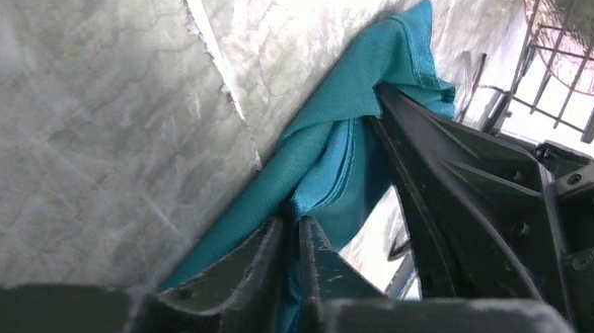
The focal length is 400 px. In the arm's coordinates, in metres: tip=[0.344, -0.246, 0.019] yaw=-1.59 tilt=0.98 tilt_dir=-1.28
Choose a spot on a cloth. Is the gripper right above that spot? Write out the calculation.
Cloth: at (325, 169)
Spot straight below the gripper: (289, 223)
Gap right in the image ≈ 0.015 m
Gap up in the image ≈ 0.018 m
Image right, in the arm's axes = (cos(yaw), sin(yaw)) = (cos(-1.59), sin(-1.59)) = (-0.019, -1.000)
Image up, in the arm's axes = (-sin(yaw), cos(yaw)) = (1.000, -0.019)
Move = gap right × image right + gap up × image up = 0.015 × (-0.019, -1.000) + 0.018 × (1.000, -0.019) = (0.018, -0.015) m
Target = tip + move = (0.344, -0.246) + (0.018, -0.015) = (0.362, -0.261) m
Length of the move = √(0.018² + (-0.015)²) = 0.023 m
Lined up (within 0.02 m)? 0.023 ≥ 0.02, so no
